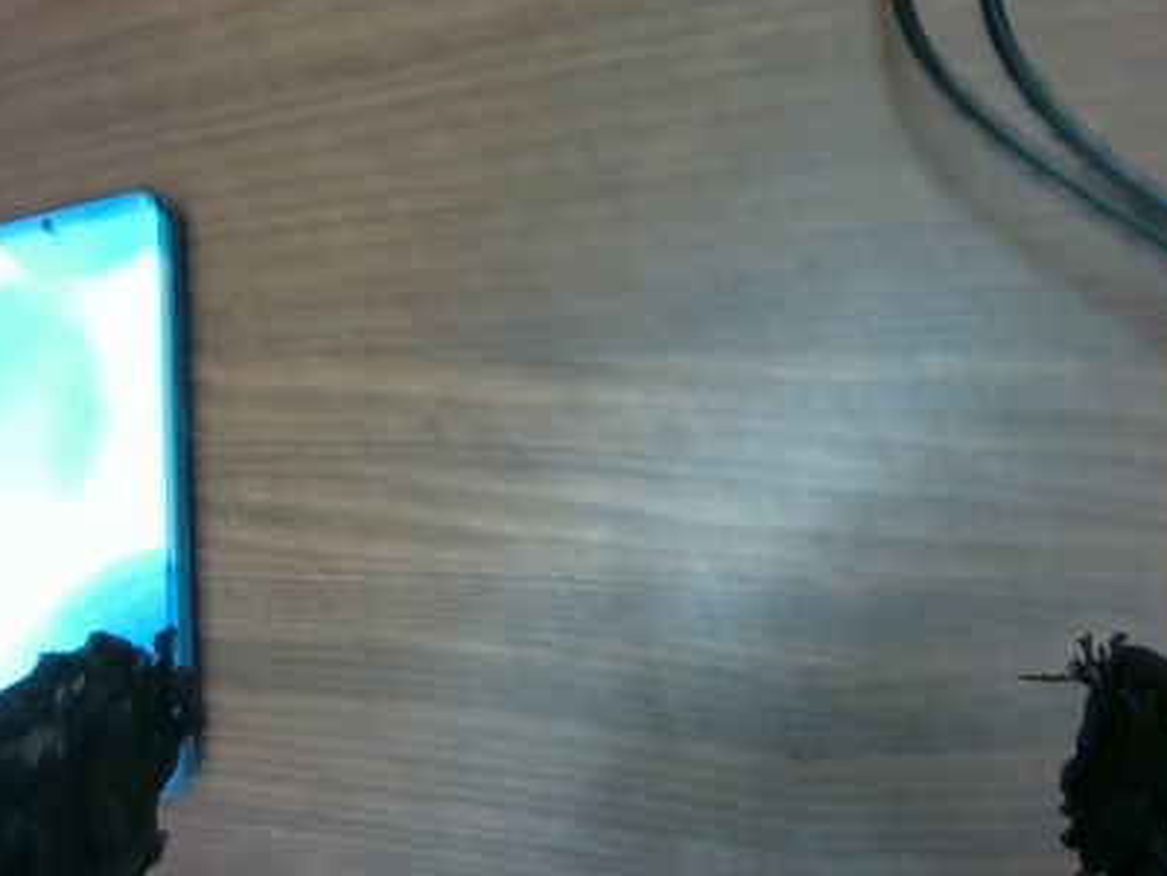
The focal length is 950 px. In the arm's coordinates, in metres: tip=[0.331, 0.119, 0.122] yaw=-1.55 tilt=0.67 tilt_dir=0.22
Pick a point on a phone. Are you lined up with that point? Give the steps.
Phone: pixel (56, 538)
Going straight down, the gripper lands at: (724, 622)
Gap right in the image ≈ -0.172 m
Gap up in the image ≈ 0.018 m
Image right, in the arm's axes = (cos(yaw), sin(yaw)) = (cos(-1.55), sin(-1.55)) = (0.021, -1.000)
Image up, in the arm's axes = (-sin(yaw), cos(yaw)) = (1.000, 0.021)
Move = gap right × image right + gap up × image up = -0.172 × (0.021, -1.000) + 0.018 × (1.000, 0.021) = (0.014, 0.172) m
New position = tip + move = (0.331, 0.119) + (0.014, 0.172) = (0.345, 0.291) m
Length of the move = √(0.014² + 0.172²) = 0.173 m
Lined up (within 0.02 m)? 0.173 ≥ 0.02, so no
